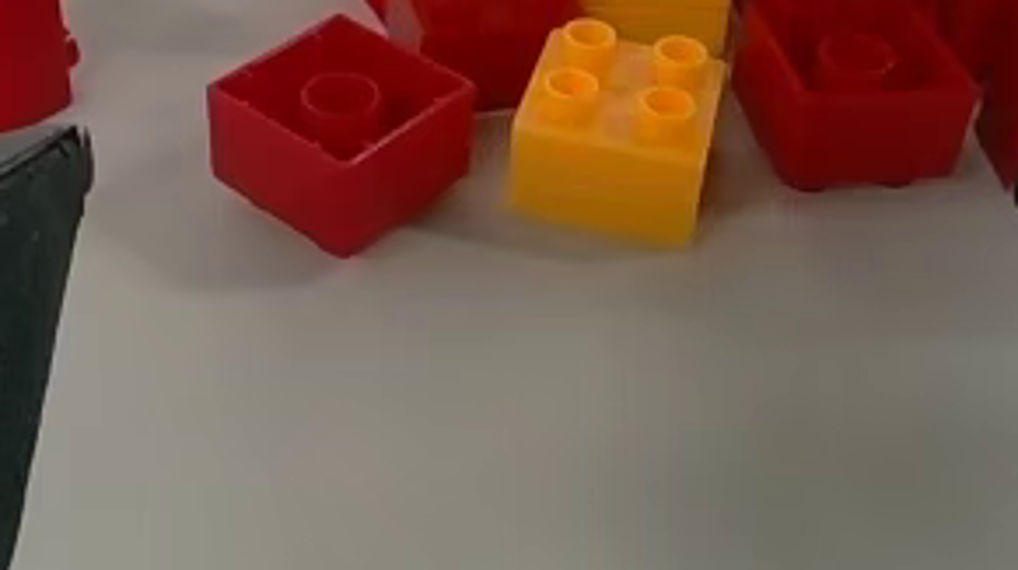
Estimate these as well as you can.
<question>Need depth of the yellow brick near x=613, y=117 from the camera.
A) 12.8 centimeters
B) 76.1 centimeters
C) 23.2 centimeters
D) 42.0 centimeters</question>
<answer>C) 23.2 centimeters</answer>
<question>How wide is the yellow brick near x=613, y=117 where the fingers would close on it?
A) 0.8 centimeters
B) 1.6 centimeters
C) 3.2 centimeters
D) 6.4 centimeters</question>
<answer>C) 3.2 centimeters</answer>
